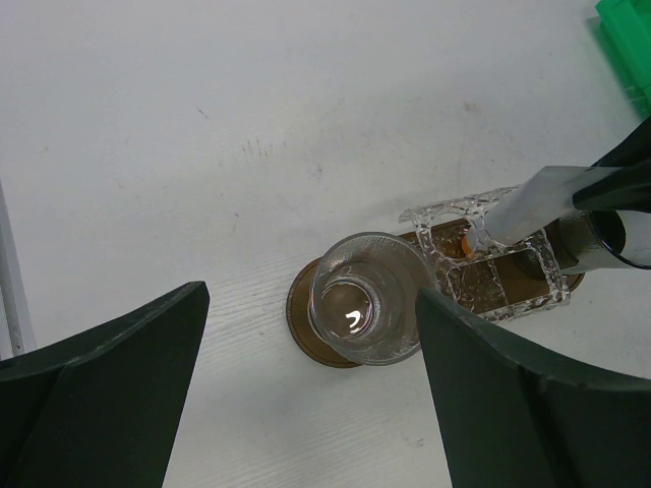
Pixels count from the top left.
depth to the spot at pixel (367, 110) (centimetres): 43.3
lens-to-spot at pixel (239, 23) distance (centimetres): 43.6
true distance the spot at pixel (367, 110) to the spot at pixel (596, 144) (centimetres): 27.6
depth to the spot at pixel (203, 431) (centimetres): 33.8
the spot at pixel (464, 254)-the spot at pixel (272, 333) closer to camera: spot at pixel (464, 254)
